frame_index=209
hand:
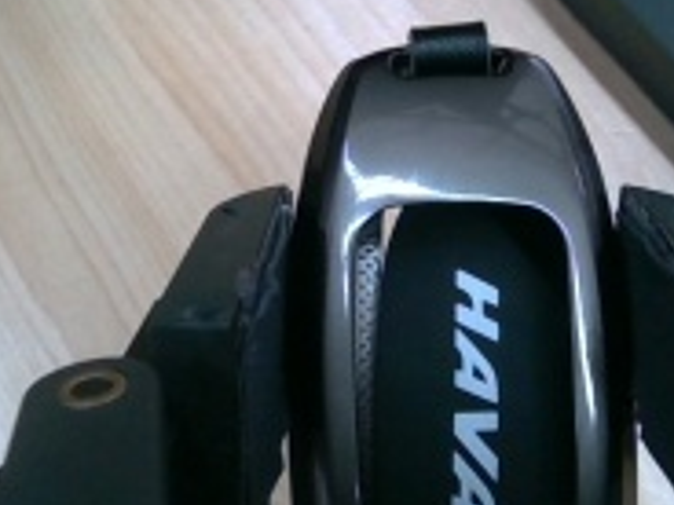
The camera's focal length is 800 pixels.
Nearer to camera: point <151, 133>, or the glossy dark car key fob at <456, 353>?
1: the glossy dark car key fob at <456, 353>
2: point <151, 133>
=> 1
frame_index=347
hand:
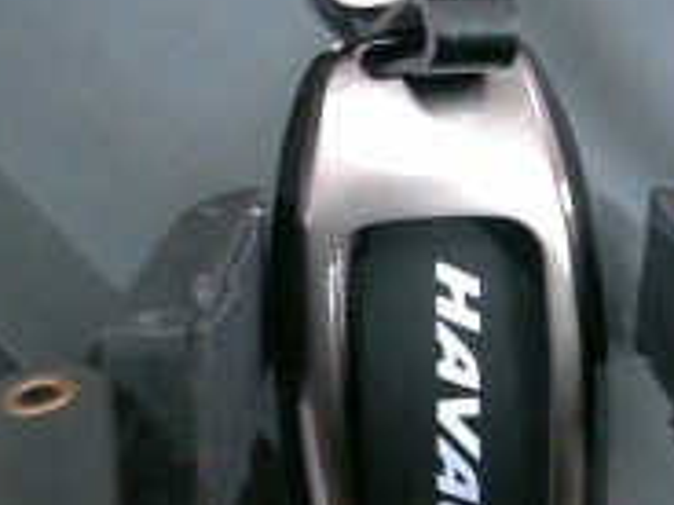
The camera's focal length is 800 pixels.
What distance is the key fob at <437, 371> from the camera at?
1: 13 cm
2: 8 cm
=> 2
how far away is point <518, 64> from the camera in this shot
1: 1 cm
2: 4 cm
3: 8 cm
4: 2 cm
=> 3
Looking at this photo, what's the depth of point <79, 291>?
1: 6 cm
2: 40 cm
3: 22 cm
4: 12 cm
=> 4
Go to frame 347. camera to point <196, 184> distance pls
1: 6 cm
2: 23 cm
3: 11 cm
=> 3
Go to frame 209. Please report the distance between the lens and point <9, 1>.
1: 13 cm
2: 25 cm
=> 2
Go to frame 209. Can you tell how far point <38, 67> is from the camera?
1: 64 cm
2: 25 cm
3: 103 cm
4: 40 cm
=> 2
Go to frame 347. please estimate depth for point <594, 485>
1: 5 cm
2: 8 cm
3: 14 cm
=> 2
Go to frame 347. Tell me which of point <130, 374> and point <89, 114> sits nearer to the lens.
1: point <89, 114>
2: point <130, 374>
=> 2
